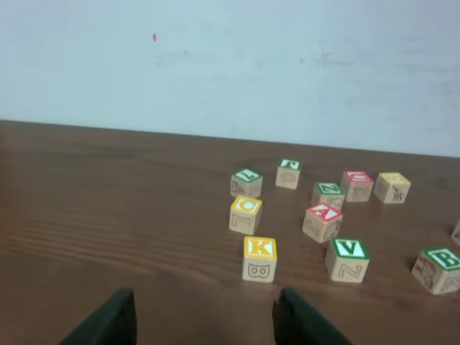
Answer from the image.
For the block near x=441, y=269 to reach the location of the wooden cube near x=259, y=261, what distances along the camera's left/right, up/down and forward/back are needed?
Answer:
left 163 mm, up 6 mm and forward 11 mm
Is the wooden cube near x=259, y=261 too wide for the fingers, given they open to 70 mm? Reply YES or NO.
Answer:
NO
